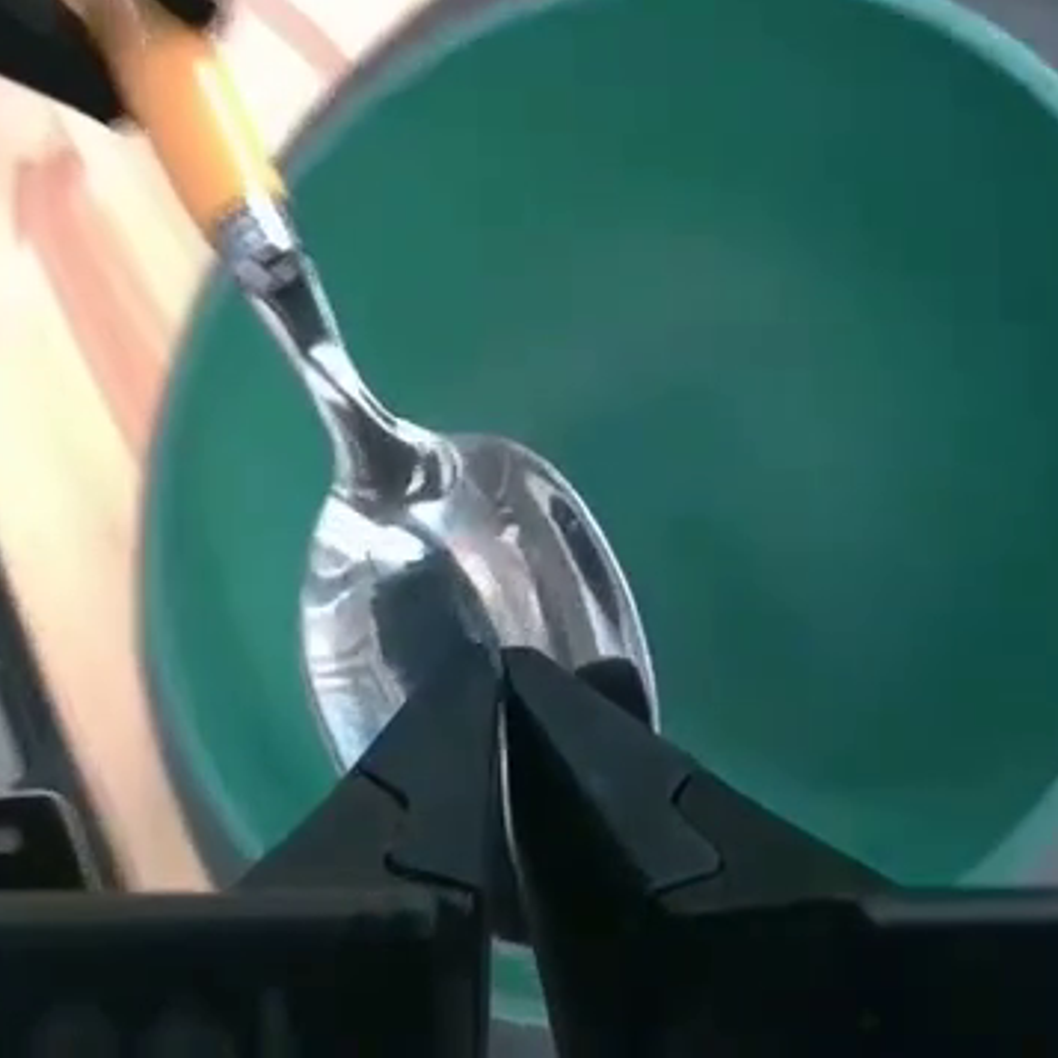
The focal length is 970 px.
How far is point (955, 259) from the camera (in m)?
0.139
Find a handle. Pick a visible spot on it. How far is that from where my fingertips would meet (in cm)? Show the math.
Where the fingertips would meet: at (516, 690), depth: about 10.9 cm
Handle: at (170, 69), depth: about 12.7 cm
Forward = object depth - fingertip depth = 12.7 - 10.9 = 1.8 cm
Right of the fingertips: about -4.4 cm
Down from the fingertips: about -7.9 cm
Distance = sqrt(forward^2 + right^2 + down^2) = sqrt(1.8^2 + (-4.4)^2 + (-7.9)^2) = 9.2 cm
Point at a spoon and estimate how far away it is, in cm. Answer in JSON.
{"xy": [460, 543], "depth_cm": 11.8}
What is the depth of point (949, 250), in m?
0.140
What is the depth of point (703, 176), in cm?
16.1
